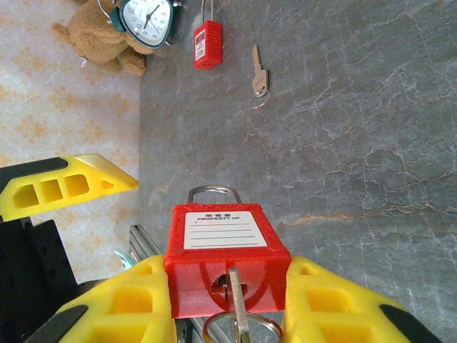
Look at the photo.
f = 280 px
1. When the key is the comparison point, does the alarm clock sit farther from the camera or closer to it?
Farther.
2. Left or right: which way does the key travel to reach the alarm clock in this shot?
Left.
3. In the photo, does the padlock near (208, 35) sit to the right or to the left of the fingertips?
Left.
